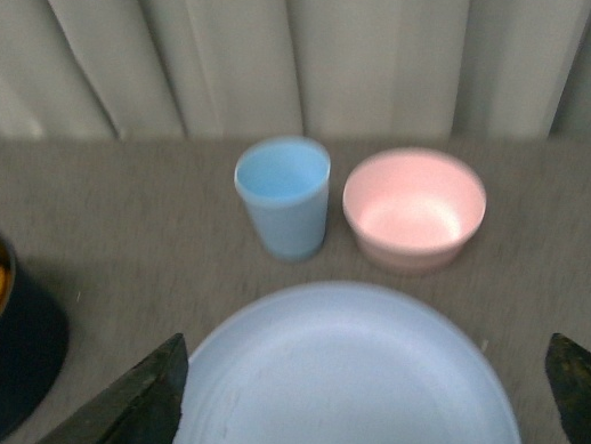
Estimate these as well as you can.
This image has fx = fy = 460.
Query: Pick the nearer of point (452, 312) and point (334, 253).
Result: point (452, 312)
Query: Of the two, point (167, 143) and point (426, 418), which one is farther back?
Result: point (167, 143)
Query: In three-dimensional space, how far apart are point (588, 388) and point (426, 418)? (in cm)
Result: 23.2 cm
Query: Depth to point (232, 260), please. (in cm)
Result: 41.2 cm
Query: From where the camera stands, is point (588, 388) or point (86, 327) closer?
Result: point (588, 388)
